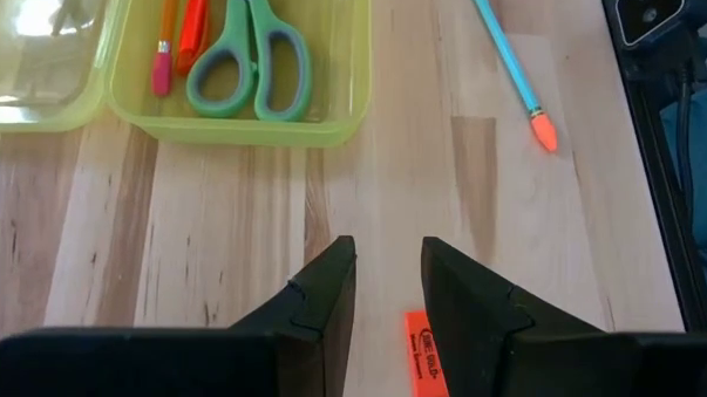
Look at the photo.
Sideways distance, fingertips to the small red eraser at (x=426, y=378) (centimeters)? Right 2.6 centimeters
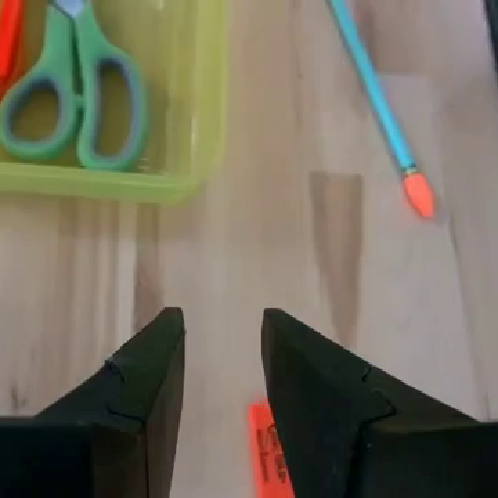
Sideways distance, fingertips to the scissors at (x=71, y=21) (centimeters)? Left 7.8 centimeters
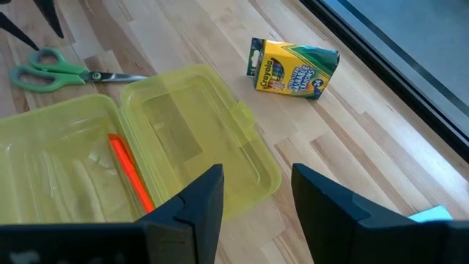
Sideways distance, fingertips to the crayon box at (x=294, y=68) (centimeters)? Right 6.3 centimeters
